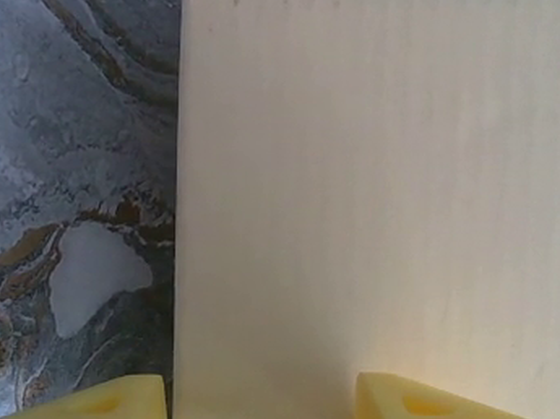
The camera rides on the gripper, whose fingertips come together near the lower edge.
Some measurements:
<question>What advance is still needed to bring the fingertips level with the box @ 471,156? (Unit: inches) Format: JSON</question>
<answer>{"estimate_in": 0.7}</answer>
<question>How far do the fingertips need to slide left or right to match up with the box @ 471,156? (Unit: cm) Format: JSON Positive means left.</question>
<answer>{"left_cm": -3.1}</answer>
